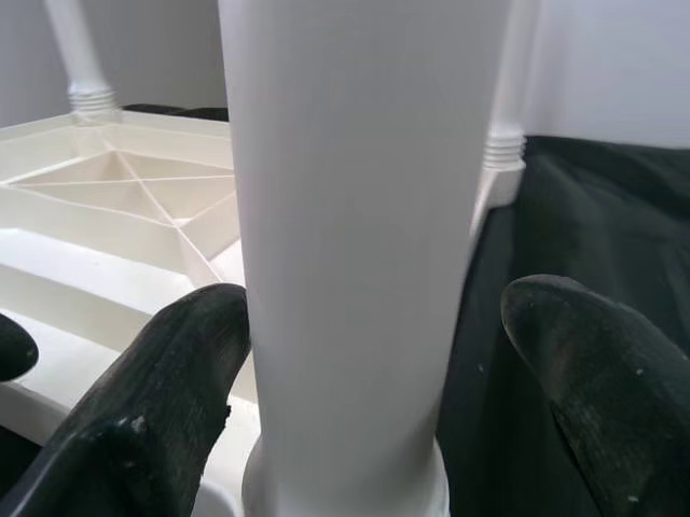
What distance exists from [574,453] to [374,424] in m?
0.035

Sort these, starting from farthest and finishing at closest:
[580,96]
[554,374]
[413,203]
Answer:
[580,96]
[554,374]
[413,203]

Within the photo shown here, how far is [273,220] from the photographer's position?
0.195 feet

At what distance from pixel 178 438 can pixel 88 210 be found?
0.270 m

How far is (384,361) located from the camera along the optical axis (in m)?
0.069

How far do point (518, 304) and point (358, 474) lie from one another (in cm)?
4.8

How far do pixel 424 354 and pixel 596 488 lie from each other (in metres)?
0.032

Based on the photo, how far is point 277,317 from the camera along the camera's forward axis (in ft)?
0.217

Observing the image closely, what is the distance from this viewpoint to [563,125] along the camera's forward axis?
1.667ft

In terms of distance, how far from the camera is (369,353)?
68 millimetres

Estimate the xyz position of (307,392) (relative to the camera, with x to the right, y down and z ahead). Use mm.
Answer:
(-6, 23, 71)

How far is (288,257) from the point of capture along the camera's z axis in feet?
0.197

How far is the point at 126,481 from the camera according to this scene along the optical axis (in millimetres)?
56

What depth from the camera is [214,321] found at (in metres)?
0.078

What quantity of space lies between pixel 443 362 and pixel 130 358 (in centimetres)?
5.1

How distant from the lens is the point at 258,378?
0.261 feet

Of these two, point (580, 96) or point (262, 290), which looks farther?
point (580, 96)

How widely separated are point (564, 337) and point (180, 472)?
6.6 cm

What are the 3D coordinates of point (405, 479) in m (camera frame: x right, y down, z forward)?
(0.012, 0.043, 0.083)

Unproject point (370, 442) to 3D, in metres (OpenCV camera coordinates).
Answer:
(0.005, 0.033, 0.076)

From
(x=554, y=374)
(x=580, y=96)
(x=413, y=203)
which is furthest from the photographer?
(x=580, y=96)

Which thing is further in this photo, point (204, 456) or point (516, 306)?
point (516, 306)

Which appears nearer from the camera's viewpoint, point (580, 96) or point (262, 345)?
point (262, 345)
